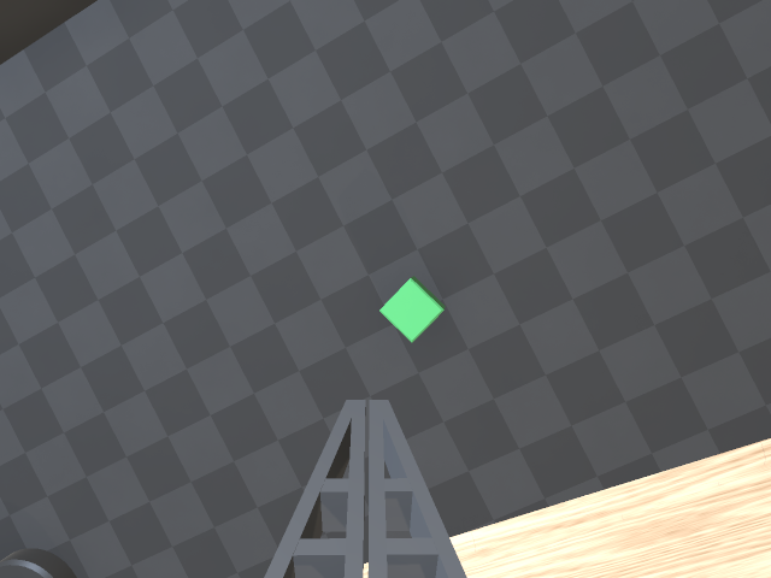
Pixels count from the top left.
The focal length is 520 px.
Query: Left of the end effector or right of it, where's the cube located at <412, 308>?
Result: right
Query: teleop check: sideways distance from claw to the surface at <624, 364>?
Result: 18.6 cm to the right
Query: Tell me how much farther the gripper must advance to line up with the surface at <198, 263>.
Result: 28.5 cm
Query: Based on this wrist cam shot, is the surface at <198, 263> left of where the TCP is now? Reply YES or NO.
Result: YES
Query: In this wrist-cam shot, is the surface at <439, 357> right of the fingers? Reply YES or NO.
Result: YES
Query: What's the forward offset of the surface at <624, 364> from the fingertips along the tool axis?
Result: 20.5 cm
